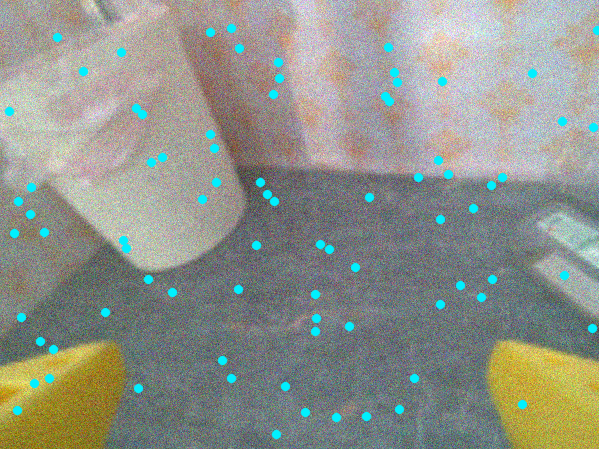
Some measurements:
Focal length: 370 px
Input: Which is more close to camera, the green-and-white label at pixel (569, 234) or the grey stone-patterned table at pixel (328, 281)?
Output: the green-and-white label
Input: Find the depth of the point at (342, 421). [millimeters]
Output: about 312 millimeters
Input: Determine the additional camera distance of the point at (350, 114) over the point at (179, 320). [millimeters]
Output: about 87 millimeters
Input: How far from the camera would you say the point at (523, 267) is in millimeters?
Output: about 368 millimeters
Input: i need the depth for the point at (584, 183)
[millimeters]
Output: about 400 millimeters
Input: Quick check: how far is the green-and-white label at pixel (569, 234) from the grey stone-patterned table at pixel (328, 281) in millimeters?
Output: about 243 millimeters
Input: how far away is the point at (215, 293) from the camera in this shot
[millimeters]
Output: about 480 millimeters
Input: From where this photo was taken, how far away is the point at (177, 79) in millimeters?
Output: about 448 millimeters
